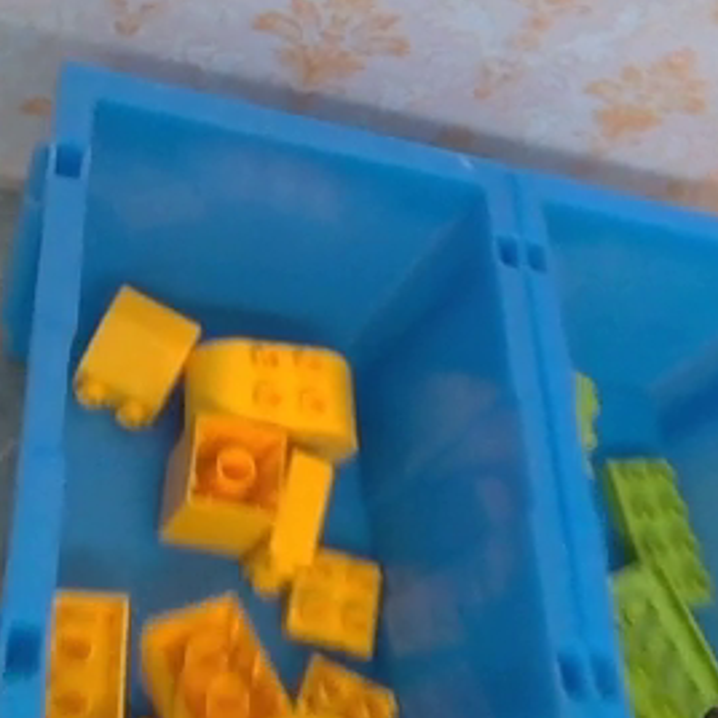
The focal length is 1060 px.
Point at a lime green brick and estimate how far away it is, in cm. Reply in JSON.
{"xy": [652, 518], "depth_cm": 44.6}
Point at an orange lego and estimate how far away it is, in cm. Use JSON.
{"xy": [87, 633], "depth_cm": 32.1}
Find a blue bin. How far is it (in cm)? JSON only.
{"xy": [467, 277], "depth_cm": 35.7}
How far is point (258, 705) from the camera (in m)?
0.32
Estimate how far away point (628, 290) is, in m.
0.42
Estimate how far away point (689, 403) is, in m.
0.47
